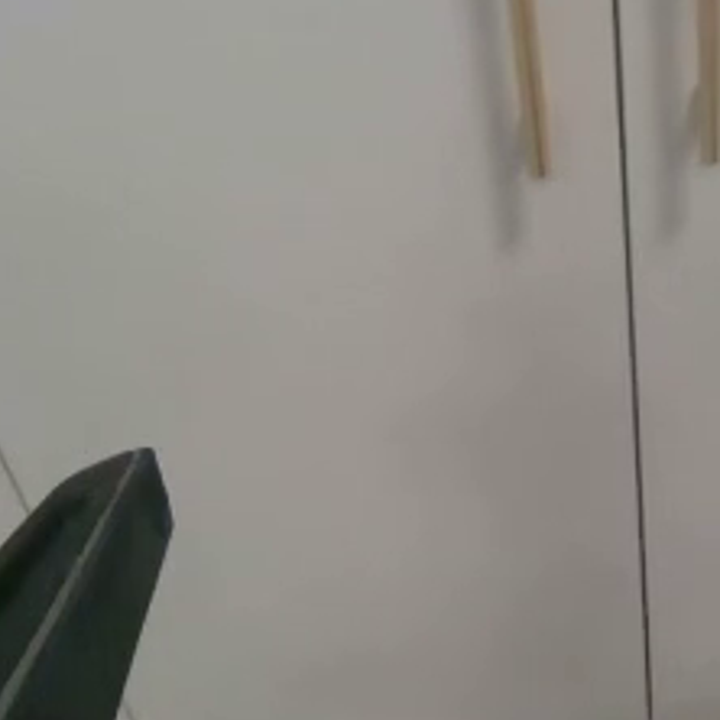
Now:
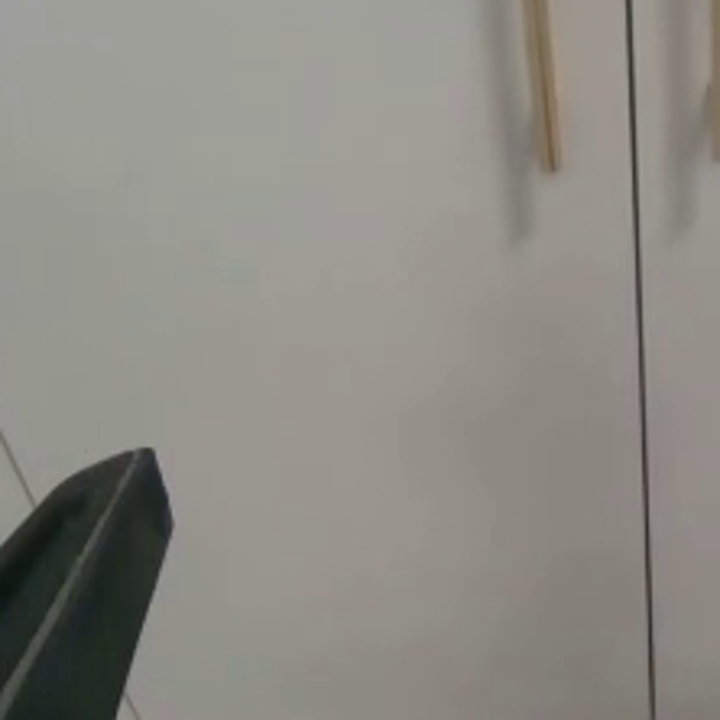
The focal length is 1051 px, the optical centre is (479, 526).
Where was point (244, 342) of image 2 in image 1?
[237, 348]
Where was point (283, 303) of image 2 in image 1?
[276, 309]
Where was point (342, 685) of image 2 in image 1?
[339, 691]
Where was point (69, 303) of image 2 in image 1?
[62, 312]
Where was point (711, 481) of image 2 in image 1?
[705, 482]
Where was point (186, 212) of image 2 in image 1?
[178, 220]
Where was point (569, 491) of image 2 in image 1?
[563, 494]
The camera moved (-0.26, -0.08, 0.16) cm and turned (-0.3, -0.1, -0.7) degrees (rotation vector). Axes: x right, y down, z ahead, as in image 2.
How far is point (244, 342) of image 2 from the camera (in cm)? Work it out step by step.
Same point in image 1: (237, 348)
Lens distortion: small
Corrected for the turn = (237, 348) rotated by (0.3, 0.1, 0.7) degrees = (241, 339)
Disparity in x = 241 - 244 = -3 px, too small to triangulate
Depth ≈ 61.1 cm
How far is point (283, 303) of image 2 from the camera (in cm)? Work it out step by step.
Same point in image 1: (276, 309)
Lens distortion: small
Corrected for the turn = (276, 309) rotated by (0.3, 0.1, 0.7) degrees = (280, 301)
Disparity in x = 280 - 283 = -3 px, too small to triangulate
Depth ≈ 59.2 cm
